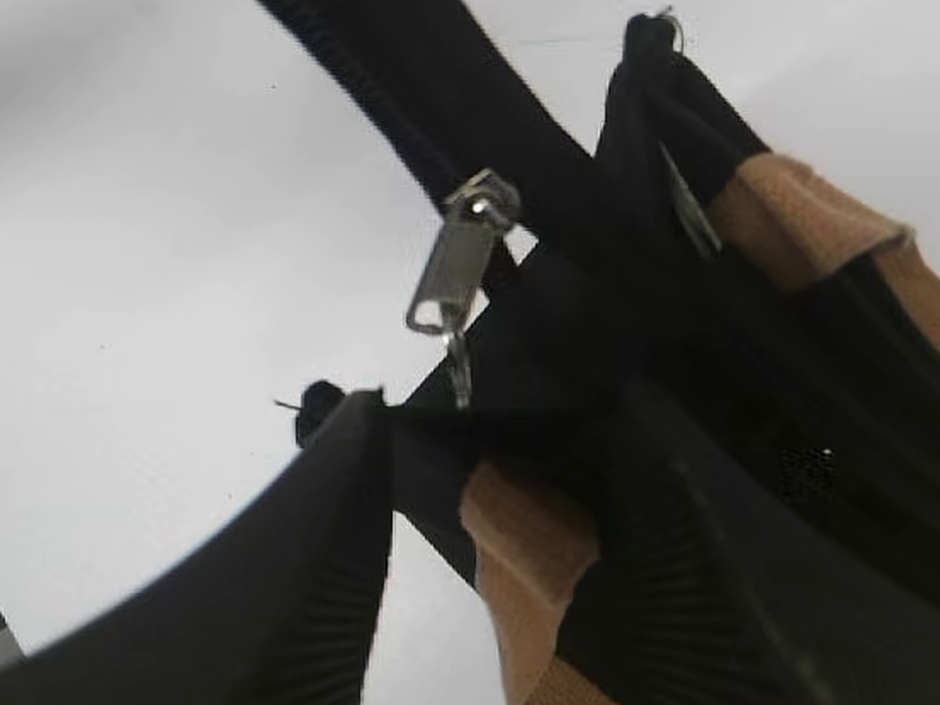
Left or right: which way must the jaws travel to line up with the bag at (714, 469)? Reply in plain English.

To line up with the bag at (714, 469), the gripper must shift right.

